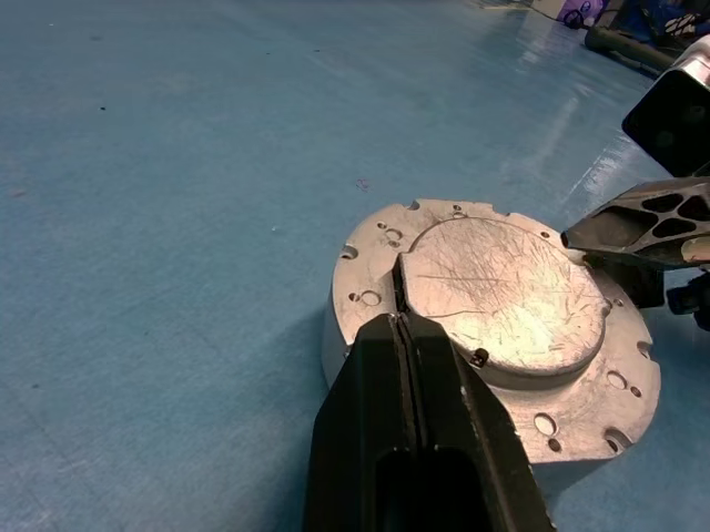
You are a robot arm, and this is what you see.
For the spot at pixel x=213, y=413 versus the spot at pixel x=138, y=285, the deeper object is the spot at pixel x=138, y=285.
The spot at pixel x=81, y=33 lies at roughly two hundred sixty millimetres from the camera.
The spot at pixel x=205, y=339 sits one hundred twenty-nine millimetres from the camera.
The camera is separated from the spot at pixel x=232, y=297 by one hundred forty-three millimetres.
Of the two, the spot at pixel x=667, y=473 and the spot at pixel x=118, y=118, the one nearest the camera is the spot at pixel x=667, y=473.
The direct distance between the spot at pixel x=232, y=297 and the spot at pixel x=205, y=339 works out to nineteen millimetres.
